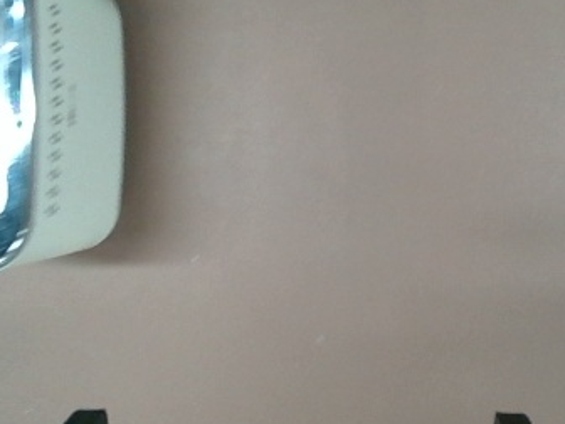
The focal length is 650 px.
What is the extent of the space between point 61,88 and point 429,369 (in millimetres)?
395

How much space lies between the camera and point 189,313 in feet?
2.064

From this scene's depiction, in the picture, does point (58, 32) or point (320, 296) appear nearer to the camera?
point (58, 32)

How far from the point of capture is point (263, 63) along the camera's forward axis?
60.7 cm

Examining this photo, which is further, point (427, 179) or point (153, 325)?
point (153, 325)

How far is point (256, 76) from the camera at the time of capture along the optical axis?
609 millimetres

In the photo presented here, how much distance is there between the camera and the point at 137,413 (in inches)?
25.28

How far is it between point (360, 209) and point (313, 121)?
0.092 metres

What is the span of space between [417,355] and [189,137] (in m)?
0.295

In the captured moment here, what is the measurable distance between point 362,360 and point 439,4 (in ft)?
1.101

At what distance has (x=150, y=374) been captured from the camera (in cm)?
63.8

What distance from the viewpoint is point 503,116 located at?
22.65 inches

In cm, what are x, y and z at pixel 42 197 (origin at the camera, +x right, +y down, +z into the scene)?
(-16.9, -1.0, 48.0)

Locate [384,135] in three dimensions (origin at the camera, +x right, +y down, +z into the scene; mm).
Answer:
(94, -70, 592)

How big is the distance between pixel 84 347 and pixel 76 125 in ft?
0.776

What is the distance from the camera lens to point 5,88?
1.515ft

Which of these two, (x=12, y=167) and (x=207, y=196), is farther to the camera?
(x=207, y=196)

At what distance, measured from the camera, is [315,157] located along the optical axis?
1.979ft

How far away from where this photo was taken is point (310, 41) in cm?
59.9

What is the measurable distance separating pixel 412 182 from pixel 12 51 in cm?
34.0

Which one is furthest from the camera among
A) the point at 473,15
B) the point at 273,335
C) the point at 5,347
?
the point at 5,347

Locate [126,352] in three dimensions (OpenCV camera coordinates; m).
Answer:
(-0.148, 0.134, 0.641)

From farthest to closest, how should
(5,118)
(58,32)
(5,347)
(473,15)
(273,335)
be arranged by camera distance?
(5,347) > (273,335) > (473,15) > (58,32) > (5,118)
